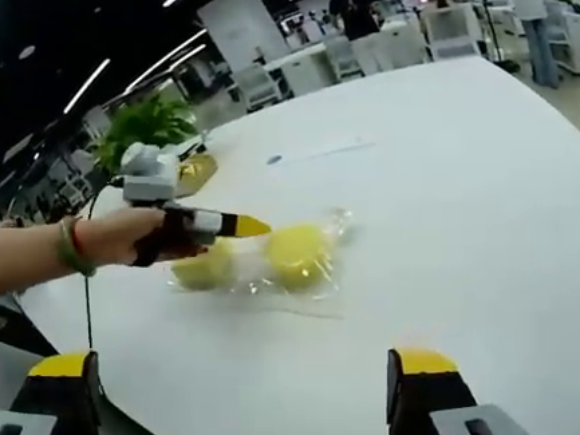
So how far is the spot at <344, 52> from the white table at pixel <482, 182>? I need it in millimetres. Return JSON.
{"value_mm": 2903}
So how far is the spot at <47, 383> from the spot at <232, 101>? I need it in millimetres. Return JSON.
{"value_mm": 5385}
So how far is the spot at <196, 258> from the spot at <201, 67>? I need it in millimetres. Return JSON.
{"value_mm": 5562}
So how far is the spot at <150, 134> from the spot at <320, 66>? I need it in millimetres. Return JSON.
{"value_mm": 2717}
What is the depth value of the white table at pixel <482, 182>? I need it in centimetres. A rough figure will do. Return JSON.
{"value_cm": 33}
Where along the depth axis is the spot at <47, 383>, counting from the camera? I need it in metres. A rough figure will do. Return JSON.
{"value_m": 0.06}
